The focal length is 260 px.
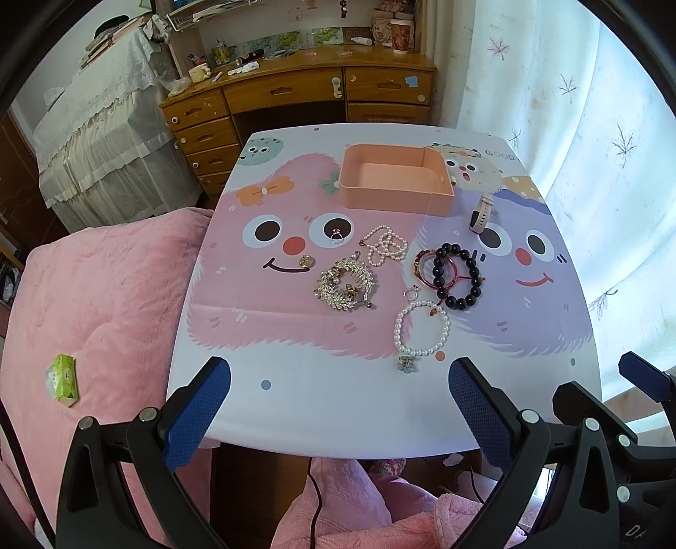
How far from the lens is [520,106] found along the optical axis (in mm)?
385

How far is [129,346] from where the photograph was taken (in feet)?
1.53

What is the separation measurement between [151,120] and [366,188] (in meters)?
1.24

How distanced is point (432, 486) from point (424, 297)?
84.1cm

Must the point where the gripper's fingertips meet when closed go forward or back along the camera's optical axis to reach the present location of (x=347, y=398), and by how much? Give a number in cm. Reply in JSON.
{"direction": "forward", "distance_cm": 14.8}

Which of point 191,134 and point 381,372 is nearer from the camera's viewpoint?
point 381,372

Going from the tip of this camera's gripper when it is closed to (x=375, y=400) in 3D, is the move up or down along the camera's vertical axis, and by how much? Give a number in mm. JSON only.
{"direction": "down", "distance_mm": 96}

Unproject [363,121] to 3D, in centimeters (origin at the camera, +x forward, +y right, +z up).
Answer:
(90.8, 11.0, 67.7)

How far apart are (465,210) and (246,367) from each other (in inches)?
16.25

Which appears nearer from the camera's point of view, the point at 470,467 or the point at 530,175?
the point at 530,175

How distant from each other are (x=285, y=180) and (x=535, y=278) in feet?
1.53

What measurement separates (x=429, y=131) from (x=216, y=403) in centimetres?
65.1

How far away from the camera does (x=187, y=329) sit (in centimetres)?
33.3

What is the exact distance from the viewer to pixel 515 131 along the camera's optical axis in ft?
1.45

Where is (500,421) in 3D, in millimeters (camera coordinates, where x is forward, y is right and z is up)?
(64, 53, -44)

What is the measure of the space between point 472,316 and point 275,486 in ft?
3.06

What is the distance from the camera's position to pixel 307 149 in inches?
19.58

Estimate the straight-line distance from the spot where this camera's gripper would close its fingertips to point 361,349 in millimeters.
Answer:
181

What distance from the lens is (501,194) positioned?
1.329 ft

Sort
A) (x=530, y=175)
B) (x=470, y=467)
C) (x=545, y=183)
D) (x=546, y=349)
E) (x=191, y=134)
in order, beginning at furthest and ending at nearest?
(x=191, y=134) > (x=470, y=467) > (x=530, y=175) > (x=545, y=183) > (x=546, y=349)

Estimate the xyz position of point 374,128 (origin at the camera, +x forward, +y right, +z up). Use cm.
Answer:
(52.4, 8.9, 37.1)

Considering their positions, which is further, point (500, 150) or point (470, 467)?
point (470, 467)

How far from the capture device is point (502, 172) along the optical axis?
1.429 feet

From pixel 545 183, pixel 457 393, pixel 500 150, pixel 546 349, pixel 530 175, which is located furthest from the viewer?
pixel 500 150

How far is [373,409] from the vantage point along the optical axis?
0.27 metres

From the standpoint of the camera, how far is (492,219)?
1.241ft

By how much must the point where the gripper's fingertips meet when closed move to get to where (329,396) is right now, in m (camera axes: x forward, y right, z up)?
(0.151, -0.008, -0.092)
